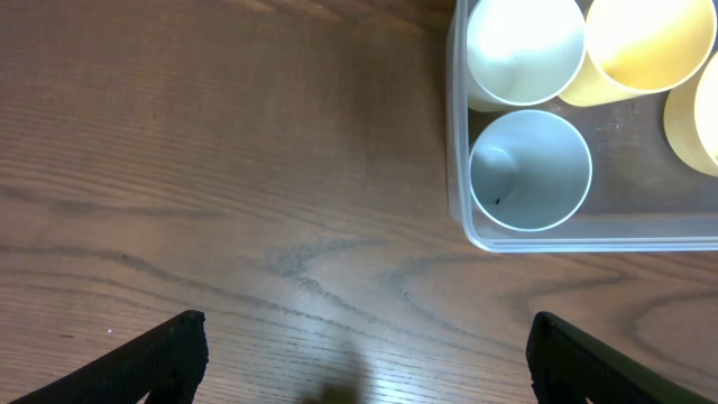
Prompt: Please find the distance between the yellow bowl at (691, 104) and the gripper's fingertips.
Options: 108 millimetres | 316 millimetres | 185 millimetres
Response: 316 millimetres

